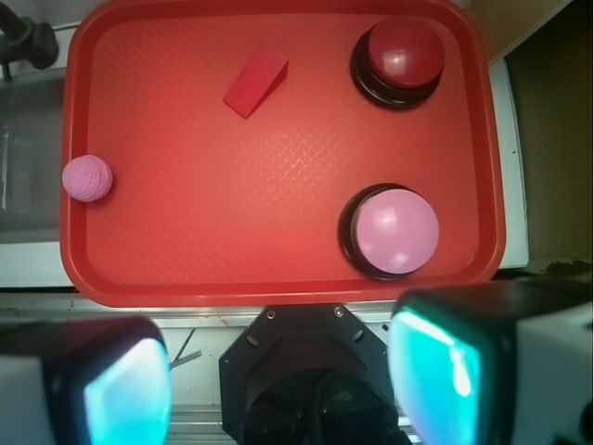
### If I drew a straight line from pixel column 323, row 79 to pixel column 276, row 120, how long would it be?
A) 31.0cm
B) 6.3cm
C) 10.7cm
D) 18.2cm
B

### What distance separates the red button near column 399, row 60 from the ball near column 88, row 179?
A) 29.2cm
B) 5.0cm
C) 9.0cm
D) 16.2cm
A

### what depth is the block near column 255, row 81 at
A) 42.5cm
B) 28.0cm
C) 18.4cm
B

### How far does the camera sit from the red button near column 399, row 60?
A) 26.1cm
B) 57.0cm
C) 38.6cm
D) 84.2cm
A

